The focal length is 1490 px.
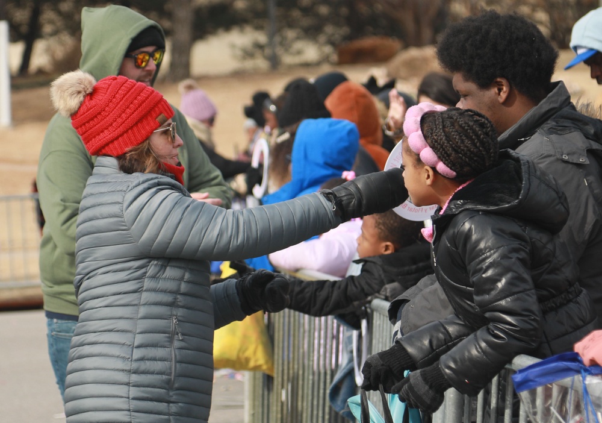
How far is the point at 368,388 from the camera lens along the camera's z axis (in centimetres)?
457

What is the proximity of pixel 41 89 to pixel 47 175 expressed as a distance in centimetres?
3877

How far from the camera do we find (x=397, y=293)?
608cm

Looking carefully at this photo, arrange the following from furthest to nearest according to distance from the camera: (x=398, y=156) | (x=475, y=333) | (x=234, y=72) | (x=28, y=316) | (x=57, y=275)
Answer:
1. (x=234, y=72)
2. (x=28, y=316)
3. (x=57, y=275)
4. (x=398, y=156)
5. (x=475, y=333)

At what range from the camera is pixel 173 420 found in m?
4.63

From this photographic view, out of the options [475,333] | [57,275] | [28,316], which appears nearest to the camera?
[475,333]

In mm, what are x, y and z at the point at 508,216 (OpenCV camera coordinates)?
(574, 14, 4117)

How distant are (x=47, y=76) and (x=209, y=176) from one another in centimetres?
4265

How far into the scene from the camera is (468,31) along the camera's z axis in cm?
520

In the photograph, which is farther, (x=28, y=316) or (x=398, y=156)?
(x=28, y=316)

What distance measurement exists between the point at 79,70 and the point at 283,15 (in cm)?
4761

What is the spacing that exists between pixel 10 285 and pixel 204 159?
11801 millimetres

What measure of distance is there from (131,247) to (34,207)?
52.3ft

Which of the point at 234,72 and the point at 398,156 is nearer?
the point at 398,156

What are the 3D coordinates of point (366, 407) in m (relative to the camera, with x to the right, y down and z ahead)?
(0.21, 0.63, 4.80)

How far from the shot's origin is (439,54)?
5335mm

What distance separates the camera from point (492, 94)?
5107mm

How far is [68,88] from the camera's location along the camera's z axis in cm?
498

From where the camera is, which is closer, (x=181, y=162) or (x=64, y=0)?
(x=181, y=162)

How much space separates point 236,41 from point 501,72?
55.0 metres

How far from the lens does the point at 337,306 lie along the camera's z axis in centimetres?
628

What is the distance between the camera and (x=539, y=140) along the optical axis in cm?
483

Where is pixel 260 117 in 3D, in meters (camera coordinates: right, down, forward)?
(-0.50, -1.15, 18.15)
